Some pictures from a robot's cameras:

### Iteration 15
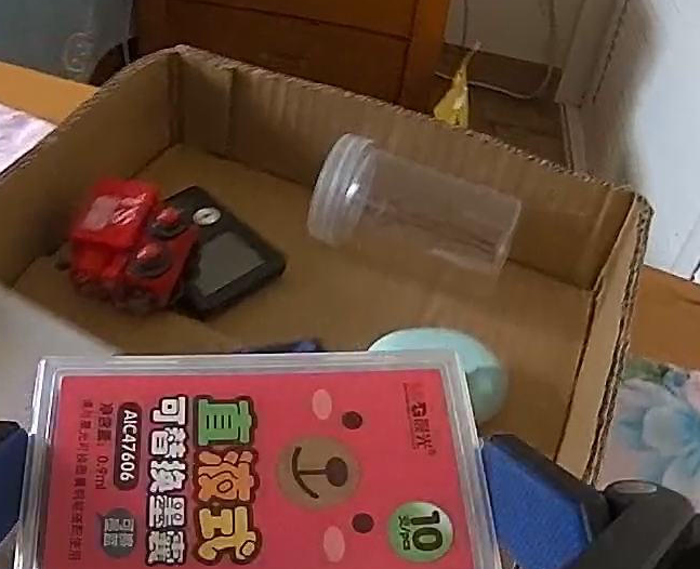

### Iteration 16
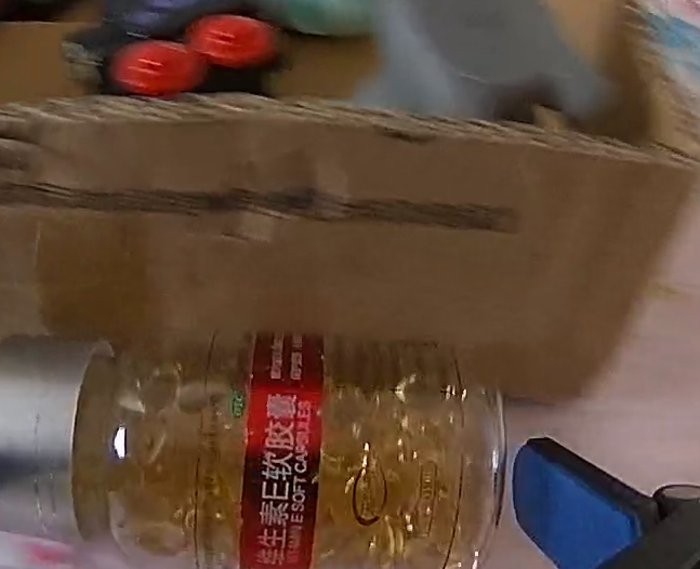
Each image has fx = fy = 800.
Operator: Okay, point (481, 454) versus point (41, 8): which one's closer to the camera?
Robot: point (481, 454)
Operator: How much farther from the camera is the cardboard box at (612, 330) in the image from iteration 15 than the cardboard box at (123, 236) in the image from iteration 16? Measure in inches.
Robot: 6.6
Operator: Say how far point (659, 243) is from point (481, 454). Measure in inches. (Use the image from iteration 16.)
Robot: 2.1
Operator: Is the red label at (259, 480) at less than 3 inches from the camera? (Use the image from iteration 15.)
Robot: No.
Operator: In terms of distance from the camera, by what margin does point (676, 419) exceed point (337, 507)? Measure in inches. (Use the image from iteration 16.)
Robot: 2.3
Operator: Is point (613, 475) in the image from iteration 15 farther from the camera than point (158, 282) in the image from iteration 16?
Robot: Yes.
